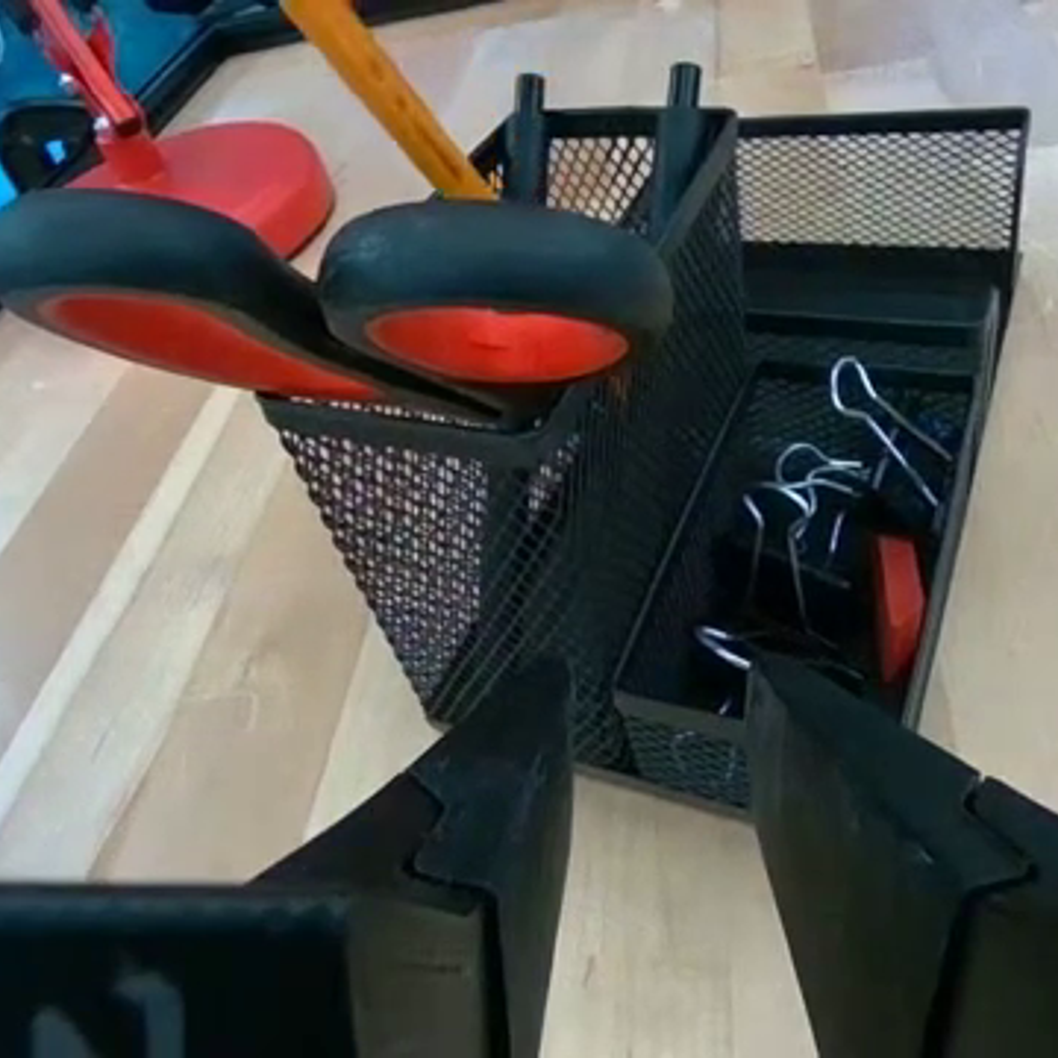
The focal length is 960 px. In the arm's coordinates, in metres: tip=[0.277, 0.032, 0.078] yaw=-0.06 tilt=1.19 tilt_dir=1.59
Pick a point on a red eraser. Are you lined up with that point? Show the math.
Red eraser: at (897, 606)
Where the gripper would land if it went straight down: (724, 1003)
Offset right in the image ≈ 0.046 m
Offset up in the image ≈ 0.068 m
Image right, in the arm's axes = (cos(yaw), sin(yaw)) = (cos(-0.06), sin(-0.06)) = (0.998, -0.060)
Image up, in the arm's axes = (-sin(yaw), cos(yaw)) = (0.060, 0.998)
Move = offset right * image right + offset up * image up = 0.046 * (0.998, -0.060) + 0.068 * (0.060, 0.998) = (0.050, 0.065) m
Goal = tip + move = (0.277, 0.032) + (0.050, 0.065) = (0.327, 0.097) m
Length of the move = sqrt(0.050^2 + 0.065^2) = 0.082 m
Lined up (within 0.02 m)? 0.082 >= 0.02, so no
